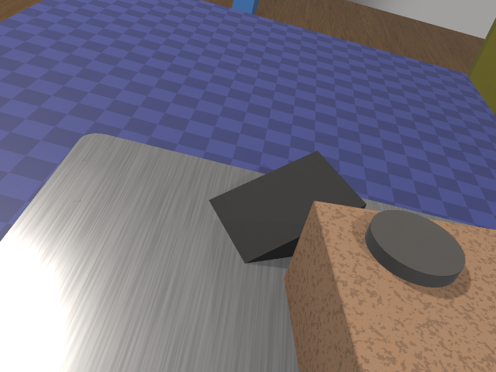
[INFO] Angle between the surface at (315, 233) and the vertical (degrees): 0 degrees
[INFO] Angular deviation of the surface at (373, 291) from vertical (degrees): 90 degrees
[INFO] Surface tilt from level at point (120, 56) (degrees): 0 degrees
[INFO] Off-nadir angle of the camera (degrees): 57 degrees
